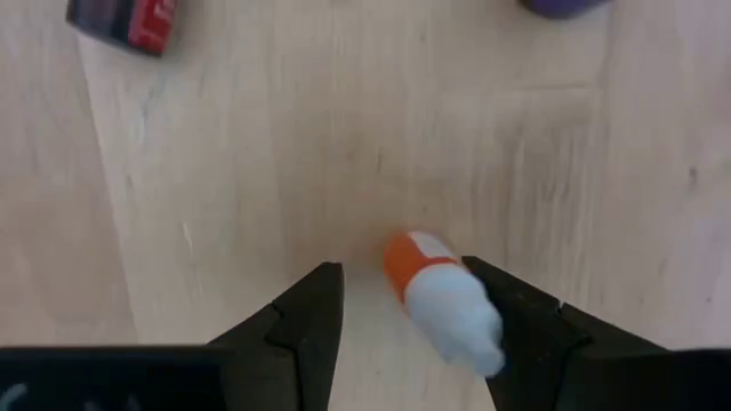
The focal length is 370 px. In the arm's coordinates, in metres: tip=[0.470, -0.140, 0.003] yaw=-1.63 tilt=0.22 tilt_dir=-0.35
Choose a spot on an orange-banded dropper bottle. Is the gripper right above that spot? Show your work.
Orange-banded dropper bottle: pixel (442, 295)
Going straight down, the gripper lands at: (404, 270)
Error right in the image ~ 0.003 m
Error up in the image ~ 0.005 m (as if seen from straight overhead; perspective puts the point's pixel below the landing spot)
Image right, in the arm's axes = (cos(yaw), sin(yaw)) = (cos(-1.63), sin(-1.63)) = (-0.059, -0.998)
Image up, in the arm's axes = (-sin(yaw), cos(yaw)) = (0.998, -0.059)
Move = error right * image right + error up * image up = 0.003 * (-0.059, -0.998) + 0.005 * (0.998, -0.059) = (0.005, -0.003) m
New position = tip + move = (0.470, -0.140) + (0.005, -0.003) = (0.475, -0.143) m
Length of the move = sqrt(0.005**2 + (-0.003)**2) = 0.006 m
Lined up (within 0.02 m)? 0.006 < 0.02, so yes
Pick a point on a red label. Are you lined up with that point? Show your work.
Red label: pixel (151, 24)
Going straight down, the gripper lands at: (404, 270)
Error right in the image ~ -0.060 m
Error up in the image ~ 0.063 m
Image right, in the arm's axes = (cos(yaw), sin(yaw)) = (cos(-1.63), sin(-1.63)) = (-0.059, -0.998)
Image up, in the arm's axes = (-sin(yaw), cos(yaw)) = (0.998, -0.059)
Move = error right * image right + error up * image up = -0.060 * (-0.059, -0.998) + 0.063 * (0.998, -0.059) = (0.066, 0.056) m
New position = tip + move = (0.470, -0.140) + (0.066, 0.056) = (0.536, -0.084) m
Length of the move = sqrt(0.066**2 + 0.056**2) = 0.087 m
Lined up (within 0.02 m)? 0.087 >= 0.02, so no
